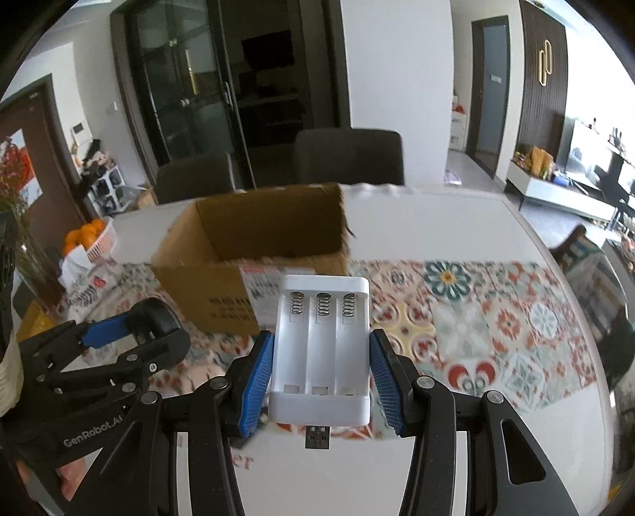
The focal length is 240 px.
- closer one (the spot at x=307, y=161, the spot at x=208, y=283): the spot at x=208, y=283
- camera range to the spot at x=233, y=101: 47.2 inches
- nearer to lens (the spot at x=364, y=369 / the spot at x=409, y=175): the spot at x=364, y=369
- the spot at x=409, y=324 camera depth: 13.1 inches
- the spot at x=253, y=132 distance from viewpoint: 117.0 inches
- spatial distance the spot at x=208, y=283 to the spot at x=233, y=101: 60.0 inches
